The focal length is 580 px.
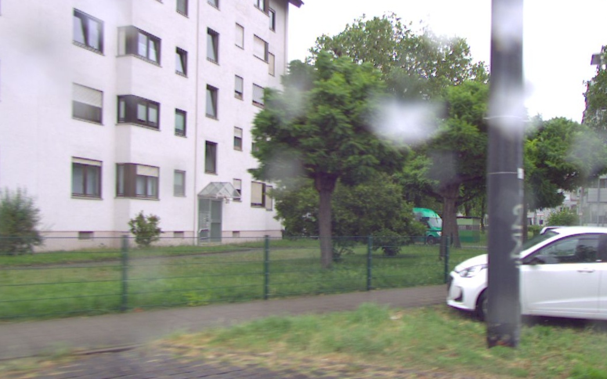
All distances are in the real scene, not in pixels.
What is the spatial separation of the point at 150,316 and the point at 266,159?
5.76m

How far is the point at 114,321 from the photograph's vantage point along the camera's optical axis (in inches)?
301

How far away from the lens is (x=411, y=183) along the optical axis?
2855cm

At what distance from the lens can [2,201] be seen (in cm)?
1769

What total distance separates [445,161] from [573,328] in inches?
307

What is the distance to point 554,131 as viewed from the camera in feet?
58.5

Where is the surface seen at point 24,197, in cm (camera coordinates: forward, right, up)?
(2061, -967, -27)

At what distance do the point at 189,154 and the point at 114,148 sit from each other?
420 cm

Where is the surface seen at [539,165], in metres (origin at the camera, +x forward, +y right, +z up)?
(17.47, 7.27, 0.71)

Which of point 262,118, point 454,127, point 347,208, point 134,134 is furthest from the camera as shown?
point 134,134

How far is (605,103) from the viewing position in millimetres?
38427

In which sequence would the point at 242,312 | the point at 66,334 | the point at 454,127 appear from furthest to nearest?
the point at 454,127 > the point at 242,312 > the point at 66,334

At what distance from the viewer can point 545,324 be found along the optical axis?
7293 mm

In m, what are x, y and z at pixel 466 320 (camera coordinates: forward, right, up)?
(7.84, 2.28, -1.76)

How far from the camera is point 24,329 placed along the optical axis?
7.04 m

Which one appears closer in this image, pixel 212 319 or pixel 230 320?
pixel 230 320

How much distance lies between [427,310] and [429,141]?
6.83 m

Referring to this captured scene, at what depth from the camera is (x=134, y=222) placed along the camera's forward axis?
80.2ft

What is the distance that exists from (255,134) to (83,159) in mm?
12105

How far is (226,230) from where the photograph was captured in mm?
30973

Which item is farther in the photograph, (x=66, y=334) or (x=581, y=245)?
(x=581, y=245)

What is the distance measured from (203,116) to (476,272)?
22.5 metres

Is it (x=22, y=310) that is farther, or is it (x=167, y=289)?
(x=167, y=289)
